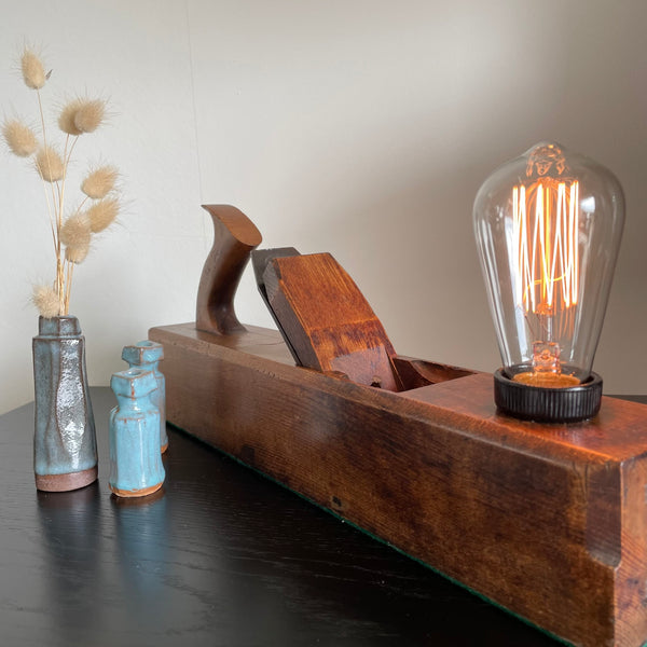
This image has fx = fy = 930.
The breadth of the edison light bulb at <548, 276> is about 0.056m.
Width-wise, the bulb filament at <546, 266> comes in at 0.029m.
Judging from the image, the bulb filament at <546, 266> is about 0.092m long.
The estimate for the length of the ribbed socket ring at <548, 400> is 0.043m.
